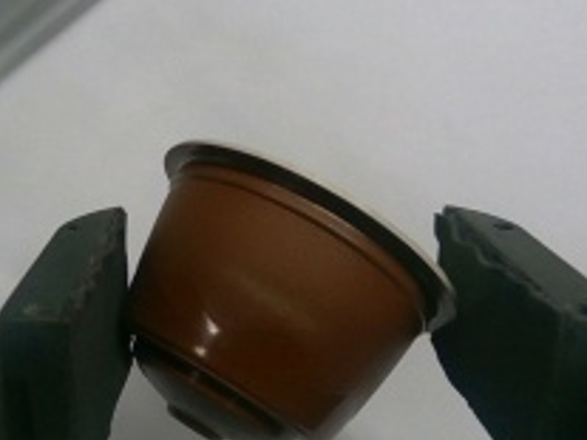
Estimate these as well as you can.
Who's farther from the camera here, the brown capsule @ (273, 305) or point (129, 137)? point (129, 137)
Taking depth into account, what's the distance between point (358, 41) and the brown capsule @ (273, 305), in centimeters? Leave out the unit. 15.6
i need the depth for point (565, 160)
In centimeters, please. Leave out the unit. 20.5
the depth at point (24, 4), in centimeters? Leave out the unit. 18.1
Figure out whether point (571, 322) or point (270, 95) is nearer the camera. point (571, 322)
